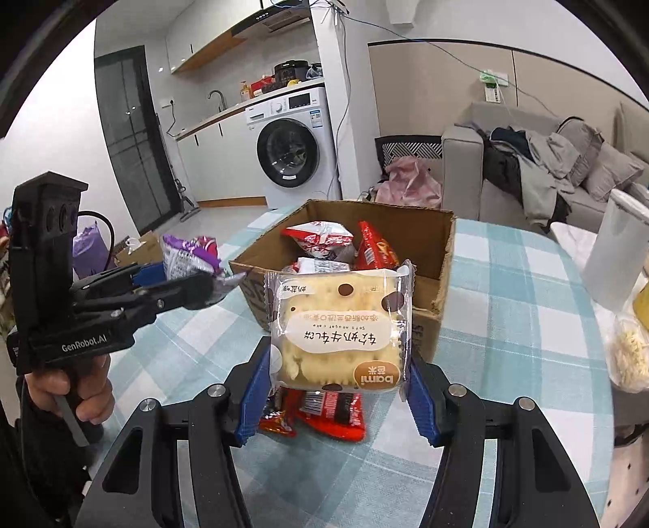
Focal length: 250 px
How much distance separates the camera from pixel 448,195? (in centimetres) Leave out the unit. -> 104.8
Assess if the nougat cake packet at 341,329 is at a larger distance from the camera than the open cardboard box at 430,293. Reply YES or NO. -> NO
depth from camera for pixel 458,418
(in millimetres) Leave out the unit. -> 62
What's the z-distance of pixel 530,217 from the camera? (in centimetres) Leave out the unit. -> 81.7
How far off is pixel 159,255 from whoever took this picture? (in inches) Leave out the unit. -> 48.1
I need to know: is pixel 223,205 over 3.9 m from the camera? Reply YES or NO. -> NO
